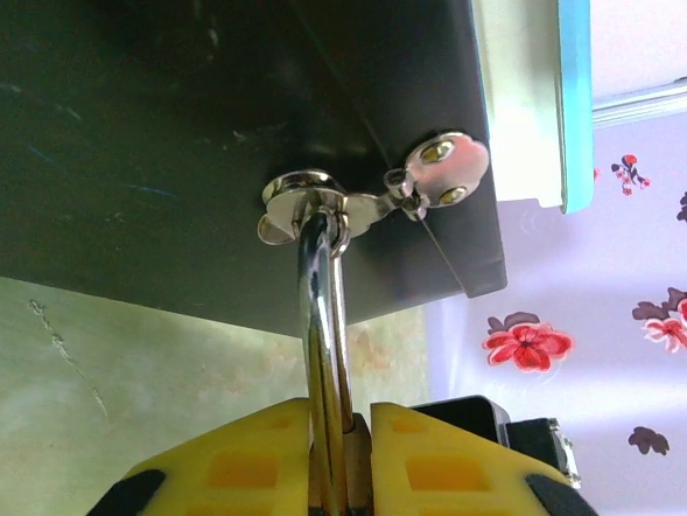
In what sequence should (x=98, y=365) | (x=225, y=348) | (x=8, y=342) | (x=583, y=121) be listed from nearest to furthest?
(x=8, y=342), (x=98, y=365), (x=225, y=348), (x=583, y=121)

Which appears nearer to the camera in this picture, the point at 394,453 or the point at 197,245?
the point at 394,453

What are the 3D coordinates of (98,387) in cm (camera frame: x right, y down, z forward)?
(-7.1, 3.8, 13.2)

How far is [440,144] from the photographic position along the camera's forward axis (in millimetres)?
77

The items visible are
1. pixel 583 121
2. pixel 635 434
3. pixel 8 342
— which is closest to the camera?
pixel 8 342

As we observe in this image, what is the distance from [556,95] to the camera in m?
0.299

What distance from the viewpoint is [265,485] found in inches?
2.50

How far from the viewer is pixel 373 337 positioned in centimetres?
40.5

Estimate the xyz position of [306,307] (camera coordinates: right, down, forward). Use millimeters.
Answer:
(-6, 8, 74)

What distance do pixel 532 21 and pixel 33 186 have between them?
0.298m

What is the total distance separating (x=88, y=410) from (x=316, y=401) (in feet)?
0.298

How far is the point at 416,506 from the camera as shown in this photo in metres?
0.057

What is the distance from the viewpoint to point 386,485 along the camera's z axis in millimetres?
63

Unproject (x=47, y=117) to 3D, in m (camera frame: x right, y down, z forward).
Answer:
(-0.043, -0.021, 0.066)

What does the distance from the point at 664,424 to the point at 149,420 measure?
65.5 centimetres

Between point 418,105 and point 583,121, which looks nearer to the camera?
point 418,105

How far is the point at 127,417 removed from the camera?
14.1 cm

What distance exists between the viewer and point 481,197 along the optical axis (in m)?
0.104

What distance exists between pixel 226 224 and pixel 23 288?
0.058 m

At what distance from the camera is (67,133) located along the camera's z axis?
6.9 cm

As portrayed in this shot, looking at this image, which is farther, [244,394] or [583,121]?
[583,121]

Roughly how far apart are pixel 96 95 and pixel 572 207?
351 millimetres

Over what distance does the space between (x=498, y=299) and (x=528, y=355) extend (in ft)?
0.306
